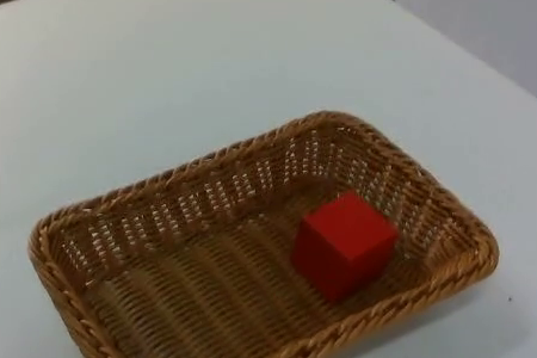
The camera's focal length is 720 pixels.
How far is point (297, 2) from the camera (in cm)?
83.4
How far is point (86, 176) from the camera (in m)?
0.637
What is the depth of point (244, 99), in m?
0.713
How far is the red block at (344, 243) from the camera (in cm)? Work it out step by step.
Actual size: about 7.0 cm
Endpoints: (309, 282), (375, 210)
Apparent size = sqrt((375 - 309)^2 + (282 - 210)^2) = 98 px
Depth = focal length * actual size / apparent size = 720 * 7.0 / 98 = 51.4 cm
